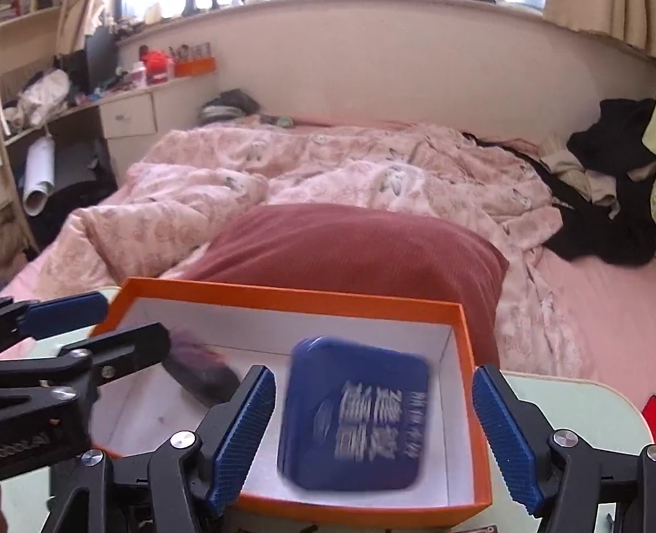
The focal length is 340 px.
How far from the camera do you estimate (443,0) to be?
887 millimetres

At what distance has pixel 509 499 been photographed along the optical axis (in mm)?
153

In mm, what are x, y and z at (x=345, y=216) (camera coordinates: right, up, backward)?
(17, 51, -348)

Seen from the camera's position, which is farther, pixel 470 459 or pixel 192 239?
pixel 192 239

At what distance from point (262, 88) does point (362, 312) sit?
139.3 cm

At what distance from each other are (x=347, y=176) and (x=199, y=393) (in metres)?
0.516

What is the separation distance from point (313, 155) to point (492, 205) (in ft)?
1.620

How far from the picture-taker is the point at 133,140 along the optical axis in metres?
1.195

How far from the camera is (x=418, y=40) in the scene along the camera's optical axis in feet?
3.334

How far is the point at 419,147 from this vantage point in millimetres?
919

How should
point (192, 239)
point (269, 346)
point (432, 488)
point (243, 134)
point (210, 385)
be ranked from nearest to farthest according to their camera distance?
point (432, 488)
point (210, 385)
point (269, 346)
point (192, 239)
point (243, 134)

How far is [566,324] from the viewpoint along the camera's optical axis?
47.3cm

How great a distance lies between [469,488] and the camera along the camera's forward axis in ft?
0.417

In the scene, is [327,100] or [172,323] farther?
[327,100]

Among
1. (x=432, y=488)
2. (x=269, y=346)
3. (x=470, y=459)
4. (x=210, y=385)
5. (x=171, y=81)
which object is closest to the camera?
(x=470, y=459)

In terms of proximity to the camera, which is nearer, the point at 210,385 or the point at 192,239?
the point at 210,385

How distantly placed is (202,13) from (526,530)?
1.823 m

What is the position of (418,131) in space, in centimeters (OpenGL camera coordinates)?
(28.7, 45.1, -104.3)

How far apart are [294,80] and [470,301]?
129.6 centimetres

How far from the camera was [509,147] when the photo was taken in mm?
1048

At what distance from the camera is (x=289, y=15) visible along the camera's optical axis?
3.610ft

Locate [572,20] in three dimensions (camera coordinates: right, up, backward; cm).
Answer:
(76.5, 84.5, -69.3)

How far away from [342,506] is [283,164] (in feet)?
2.786
